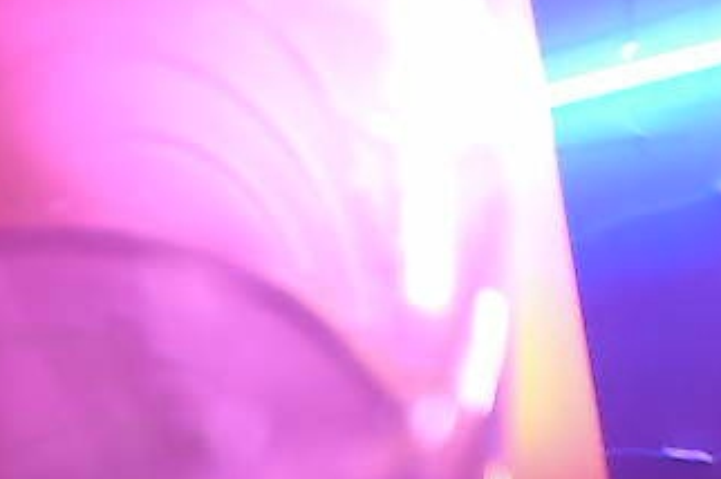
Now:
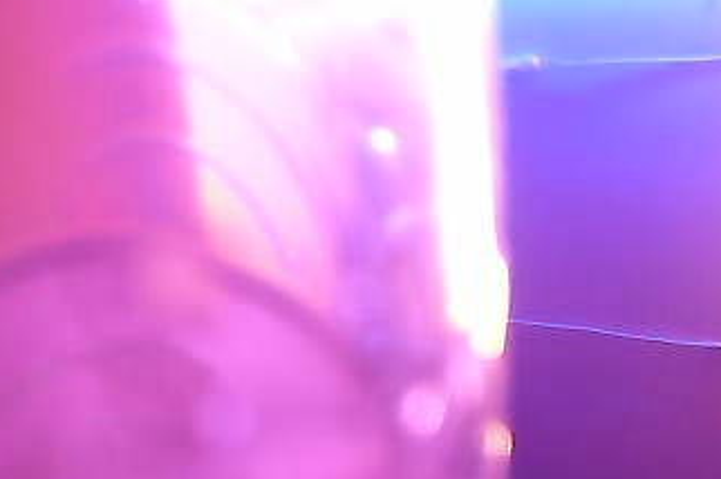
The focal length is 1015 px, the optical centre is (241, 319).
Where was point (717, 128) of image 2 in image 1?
out of view
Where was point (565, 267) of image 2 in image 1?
out of view
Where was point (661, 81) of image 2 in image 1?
out of view
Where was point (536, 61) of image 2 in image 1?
out of view
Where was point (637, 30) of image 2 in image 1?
out of view
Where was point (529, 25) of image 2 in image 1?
out of view
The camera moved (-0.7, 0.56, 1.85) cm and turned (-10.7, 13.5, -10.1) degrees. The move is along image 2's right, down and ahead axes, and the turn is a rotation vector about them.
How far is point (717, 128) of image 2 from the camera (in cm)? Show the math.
Match in image 1: out of view, so can't triangulate
Depth ~ 154.7 cm
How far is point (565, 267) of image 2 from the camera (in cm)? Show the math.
Match in image 1: out of view, so can't triangulate
Depth ~ 164.7 cm
